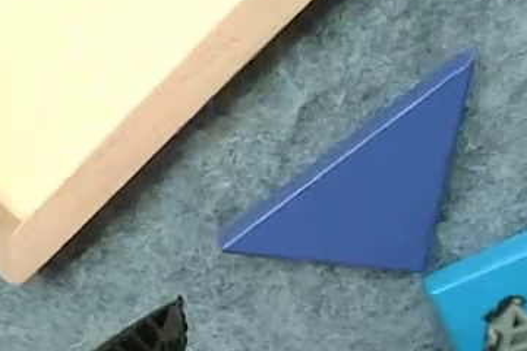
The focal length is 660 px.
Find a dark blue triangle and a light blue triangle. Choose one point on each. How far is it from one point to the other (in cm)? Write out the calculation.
Dark blue triangle: at (363, 205), depth: about 14.0 cm
Light blue triangle: at (467, 288), depth: about 14.7 cm
Difference in the image plane: about 3.0 cm
Depth difference = 14.7 - 14.0 = 0.7 cm
Total distance = sqrt(difference in the image plane^2 + depth difference^2) = sqrt(3.0^2 + 0.7^2) = 3.1 cm
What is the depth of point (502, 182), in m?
0.15
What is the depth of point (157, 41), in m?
0.14
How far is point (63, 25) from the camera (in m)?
0.14
